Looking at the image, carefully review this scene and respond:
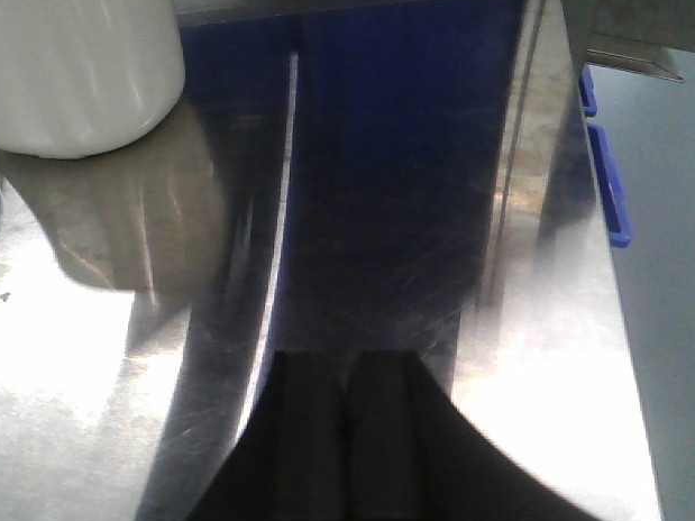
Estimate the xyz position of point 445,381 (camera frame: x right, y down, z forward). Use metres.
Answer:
(0.042, 0.051, 0.240)

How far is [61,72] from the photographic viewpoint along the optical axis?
28.1 centimetres

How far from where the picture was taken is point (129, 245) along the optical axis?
276 millimetres

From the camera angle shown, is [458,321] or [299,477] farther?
[458,321]

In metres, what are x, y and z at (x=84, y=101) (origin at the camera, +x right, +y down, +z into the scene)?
(-0.140, -0.085, 0.295)

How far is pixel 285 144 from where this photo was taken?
1.102 feet

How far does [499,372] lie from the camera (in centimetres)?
21.4

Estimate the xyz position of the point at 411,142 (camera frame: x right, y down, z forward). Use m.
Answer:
(0.038, -0.071, 0.331)

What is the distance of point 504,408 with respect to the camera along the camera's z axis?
0.209 meters

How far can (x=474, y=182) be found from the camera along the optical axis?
0.298 metres

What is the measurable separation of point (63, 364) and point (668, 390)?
3.754 feet

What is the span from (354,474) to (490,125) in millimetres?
296

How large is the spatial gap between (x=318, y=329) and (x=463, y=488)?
0.533 ft

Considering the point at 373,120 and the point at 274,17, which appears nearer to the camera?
the point at 373,120

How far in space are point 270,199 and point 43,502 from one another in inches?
6.61

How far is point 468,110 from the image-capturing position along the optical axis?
0.356 meters

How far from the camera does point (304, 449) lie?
0.084 m

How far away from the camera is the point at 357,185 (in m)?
0.301

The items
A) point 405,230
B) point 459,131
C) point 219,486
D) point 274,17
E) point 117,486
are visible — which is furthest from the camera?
point 274,17

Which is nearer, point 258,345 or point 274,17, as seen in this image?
point 258,345

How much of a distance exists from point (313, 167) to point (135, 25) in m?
0.124

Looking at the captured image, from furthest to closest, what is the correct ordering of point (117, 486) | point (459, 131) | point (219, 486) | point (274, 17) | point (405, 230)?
point (274, 17) → point (459, 131) → point (405, 230) → point (117, 486) → point (219, 486)

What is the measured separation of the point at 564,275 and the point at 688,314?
3.862 ft
